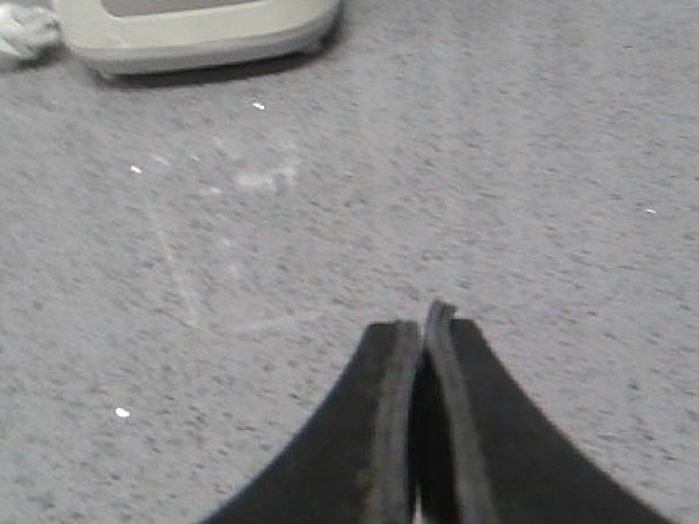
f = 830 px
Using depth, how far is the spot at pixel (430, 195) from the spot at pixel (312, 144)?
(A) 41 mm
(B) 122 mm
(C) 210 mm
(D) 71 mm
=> (D) 71 mm
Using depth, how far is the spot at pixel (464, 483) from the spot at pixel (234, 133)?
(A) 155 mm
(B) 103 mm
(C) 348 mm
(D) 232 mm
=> (C) 348 mm
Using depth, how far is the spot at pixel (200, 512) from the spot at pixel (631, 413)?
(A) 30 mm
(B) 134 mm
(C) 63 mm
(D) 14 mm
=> (B) 134 mm
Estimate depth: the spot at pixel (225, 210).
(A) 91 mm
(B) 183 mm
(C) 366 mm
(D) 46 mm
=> (C) 366 mm
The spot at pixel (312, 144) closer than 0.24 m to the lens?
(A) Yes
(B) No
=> (B) No
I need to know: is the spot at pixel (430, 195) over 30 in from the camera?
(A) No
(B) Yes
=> (A) No
